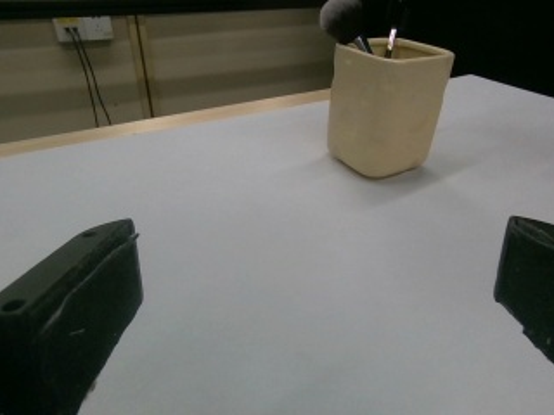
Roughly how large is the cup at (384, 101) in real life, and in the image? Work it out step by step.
Real size ~ 13.7 cm
Edges: (370, 177), (397, 40)
Size in the image = sqrt((397 - 370)**2 + (177 - 40)**2) = 140 px
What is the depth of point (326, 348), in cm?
20.0
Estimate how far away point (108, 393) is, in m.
0.176
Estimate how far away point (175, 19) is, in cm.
140.5
